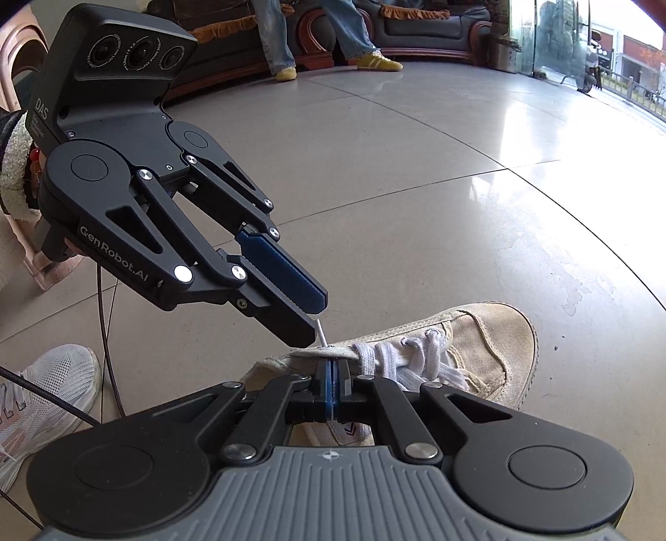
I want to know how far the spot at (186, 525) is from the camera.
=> 1.4 inches
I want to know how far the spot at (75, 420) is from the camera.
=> 8.8 inches
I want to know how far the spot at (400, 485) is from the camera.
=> 1.9 inches
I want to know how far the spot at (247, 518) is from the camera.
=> 1.6 inches
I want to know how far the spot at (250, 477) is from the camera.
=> 2.0 inches
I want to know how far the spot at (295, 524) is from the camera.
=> 1.5 inches
